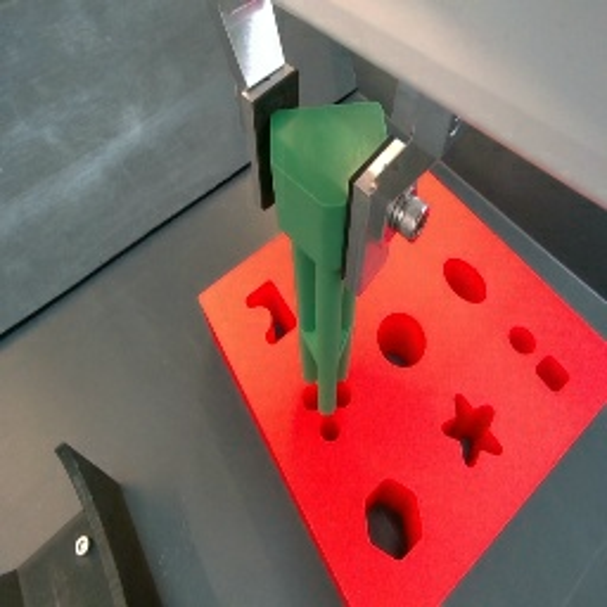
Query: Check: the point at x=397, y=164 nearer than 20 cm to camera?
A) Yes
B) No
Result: A
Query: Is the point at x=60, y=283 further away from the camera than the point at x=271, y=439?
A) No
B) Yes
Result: B
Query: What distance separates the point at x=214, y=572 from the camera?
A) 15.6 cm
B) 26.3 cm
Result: B
